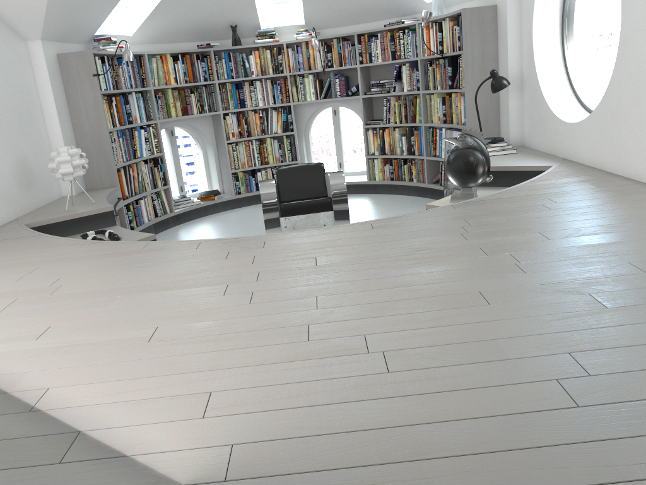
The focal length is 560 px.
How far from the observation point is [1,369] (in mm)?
1934

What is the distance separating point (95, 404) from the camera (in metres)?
1.65

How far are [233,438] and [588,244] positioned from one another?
6.12 feet

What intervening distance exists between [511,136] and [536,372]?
435 centimetres

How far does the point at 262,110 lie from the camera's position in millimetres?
7361

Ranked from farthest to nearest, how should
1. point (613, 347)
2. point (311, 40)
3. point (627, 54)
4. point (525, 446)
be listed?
point (311, 40), point (627, 54), point (613, 347), point (525, 446)

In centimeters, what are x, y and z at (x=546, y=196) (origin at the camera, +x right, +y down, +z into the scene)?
(138, -18, 347)

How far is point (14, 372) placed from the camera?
190 centimetres

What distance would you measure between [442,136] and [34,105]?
421 centimetres

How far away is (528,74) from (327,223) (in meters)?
2.33

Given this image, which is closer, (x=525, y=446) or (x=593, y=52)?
(x=525, y=446)

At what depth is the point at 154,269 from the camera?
287 cm

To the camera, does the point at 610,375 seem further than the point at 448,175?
No

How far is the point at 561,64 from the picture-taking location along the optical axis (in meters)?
5.02

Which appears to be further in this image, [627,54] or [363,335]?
[627,54]

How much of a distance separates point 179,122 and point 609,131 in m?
5.15

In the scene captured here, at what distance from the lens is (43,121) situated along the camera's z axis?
5.33 meters

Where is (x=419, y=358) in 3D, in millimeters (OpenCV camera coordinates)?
(292, 403, 1700)

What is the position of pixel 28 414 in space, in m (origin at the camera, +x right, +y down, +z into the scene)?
(-0.86, 0.55, 1.63)

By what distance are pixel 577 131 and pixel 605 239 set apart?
81.7 inches

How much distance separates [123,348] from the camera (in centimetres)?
199

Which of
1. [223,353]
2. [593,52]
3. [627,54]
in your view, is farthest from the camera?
[593,52]

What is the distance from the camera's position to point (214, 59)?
6974 millimetres
